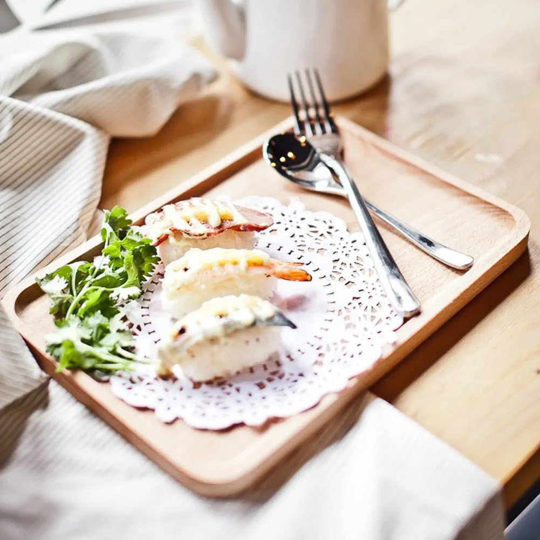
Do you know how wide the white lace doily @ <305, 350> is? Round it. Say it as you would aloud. fifteen centimetres
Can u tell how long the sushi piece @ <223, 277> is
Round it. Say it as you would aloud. eight centimetres
